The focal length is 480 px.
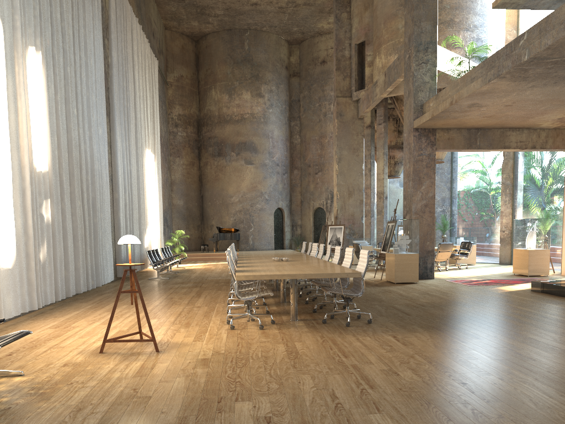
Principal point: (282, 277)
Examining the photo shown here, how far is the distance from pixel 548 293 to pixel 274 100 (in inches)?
768

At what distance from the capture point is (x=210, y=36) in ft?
82.1

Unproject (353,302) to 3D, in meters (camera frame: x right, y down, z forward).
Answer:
(1.29, 0.45, 8.81)

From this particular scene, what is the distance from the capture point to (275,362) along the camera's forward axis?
15.8 ft

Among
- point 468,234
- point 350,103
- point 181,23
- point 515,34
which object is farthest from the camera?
point 468,234

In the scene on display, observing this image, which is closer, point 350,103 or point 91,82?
point 91,82

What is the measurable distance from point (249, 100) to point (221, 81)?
1.73 m

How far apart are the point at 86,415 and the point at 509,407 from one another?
3038 mm

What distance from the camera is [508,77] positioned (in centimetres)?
827

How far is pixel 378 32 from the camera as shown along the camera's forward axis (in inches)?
646

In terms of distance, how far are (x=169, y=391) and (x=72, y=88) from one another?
8511 mm

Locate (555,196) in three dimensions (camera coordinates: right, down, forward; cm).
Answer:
(2056, -611, 3647)

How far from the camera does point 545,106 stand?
10.3 metres

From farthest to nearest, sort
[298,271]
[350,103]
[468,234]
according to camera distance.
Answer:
[468,234] > [350,103] > [298,271]

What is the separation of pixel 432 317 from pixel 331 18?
21008 mm

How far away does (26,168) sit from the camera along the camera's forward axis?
25.3ft

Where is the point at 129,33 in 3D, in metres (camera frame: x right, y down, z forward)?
(-4.89, -7.80, 15.50)

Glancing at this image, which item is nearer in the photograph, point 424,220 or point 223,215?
point 424,220

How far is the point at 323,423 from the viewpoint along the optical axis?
326 cm

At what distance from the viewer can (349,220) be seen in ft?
63.5

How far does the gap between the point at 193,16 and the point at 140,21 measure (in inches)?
227

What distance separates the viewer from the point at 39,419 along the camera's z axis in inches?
135

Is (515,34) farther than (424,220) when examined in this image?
Yes
